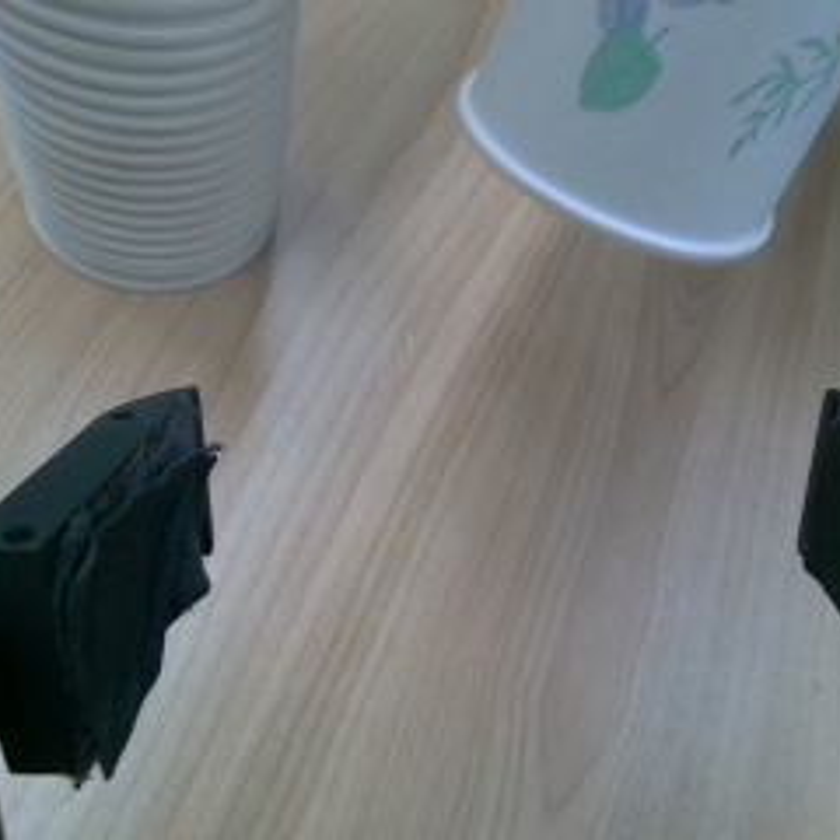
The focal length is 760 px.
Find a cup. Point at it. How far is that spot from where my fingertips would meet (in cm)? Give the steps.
Where the fingertips would meet: pixel (498, 433), depth ≈ 11.2 cm
Cup: pixel (645, 103), depth ≈ 12.7 cm
Forward = object depth − fingertip depth = 12.7 − 11.2 = 1.5 cm
Right of the fingertips ≈ 2.6 cm
Down from the fingertips ≈ -5.5 cm
Total distance = √(forward² + right² + down²) = √(1.5² + 2.6² + (-5.5)²) = 6.3 cm
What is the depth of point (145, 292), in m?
0.214
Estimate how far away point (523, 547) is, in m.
0.206
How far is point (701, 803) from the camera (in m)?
0.186
